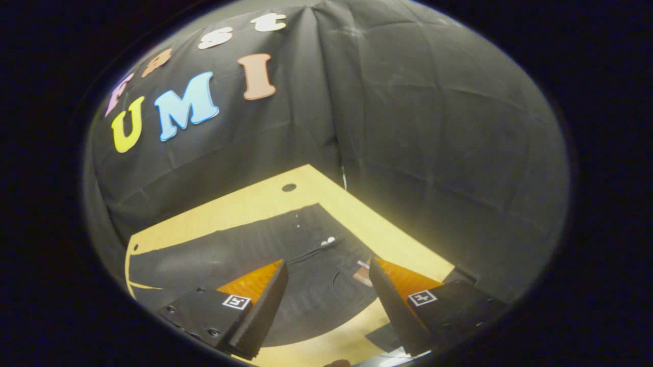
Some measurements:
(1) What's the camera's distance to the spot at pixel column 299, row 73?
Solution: approximately 589 millimetres
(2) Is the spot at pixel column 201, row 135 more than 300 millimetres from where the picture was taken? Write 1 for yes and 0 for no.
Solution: 1
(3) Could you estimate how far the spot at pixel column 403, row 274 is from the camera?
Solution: approximately 99 millimetres
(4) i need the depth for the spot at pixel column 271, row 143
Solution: approximately 740 millimetres
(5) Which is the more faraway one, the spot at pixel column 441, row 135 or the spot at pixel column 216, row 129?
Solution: the spot at pixel column 216, row 129
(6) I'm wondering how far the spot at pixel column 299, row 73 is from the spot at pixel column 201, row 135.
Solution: approximately 573 millimetres
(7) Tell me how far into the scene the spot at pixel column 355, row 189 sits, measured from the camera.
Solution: approximately 856 millimetres
